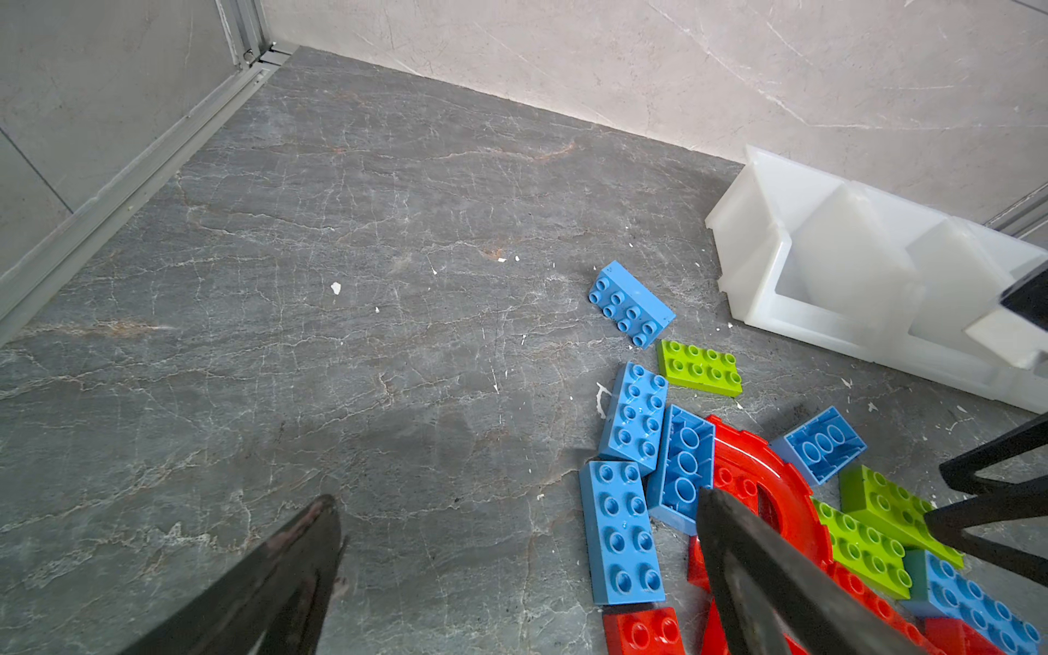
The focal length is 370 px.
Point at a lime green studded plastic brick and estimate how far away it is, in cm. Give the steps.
Location: (875, 499)
Edge pixels: (891, 537), (915, 496)
Apparent size = sqrt((915 - 891)**2 + (537 - 496)**2) = 48 px
Physical size ~ 3.3 cm
Depth = focal length * physical size / apparent size = 370 * 3.3 / 48 = 25.4 cm
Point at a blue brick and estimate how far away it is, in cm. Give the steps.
Location: (620, 542)
Edge pixels: (586, 536), (651, 528)
Apparent size = sqrt((651 - 586)**2 + (536 - 528)**2) = 65 px
Physical size ~ 3.6 cm
Depth = focal length * physical size / apparent size = 370 * 3.6 / 65 = 20.5 cm
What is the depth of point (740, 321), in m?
0.340
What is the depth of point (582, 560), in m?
0.204
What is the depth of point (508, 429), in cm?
23.5
